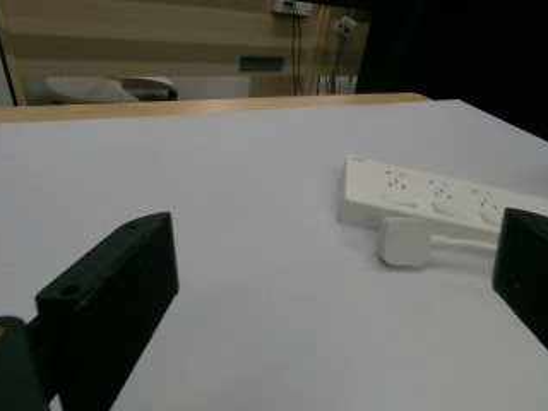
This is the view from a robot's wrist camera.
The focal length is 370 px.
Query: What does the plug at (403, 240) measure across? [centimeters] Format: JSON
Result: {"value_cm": 3.9}
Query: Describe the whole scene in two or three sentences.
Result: A white power strip lies on the right side of a pale tabletop, with a white plug and its cord in front of it. Two dark gripper fingers come into view from the left and right edges. Behind the table are a tan panelled surface, some hanging cables and part of a light-coloured object.
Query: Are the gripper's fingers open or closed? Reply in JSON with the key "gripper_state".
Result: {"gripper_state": "open"}
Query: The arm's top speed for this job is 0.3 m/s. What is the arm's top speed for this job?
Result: The arm's top speed for this job is 0.3 m/s.
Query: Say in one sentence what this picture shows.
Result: A dark two-fingered gripper is held over a pale table with electrical items on it.
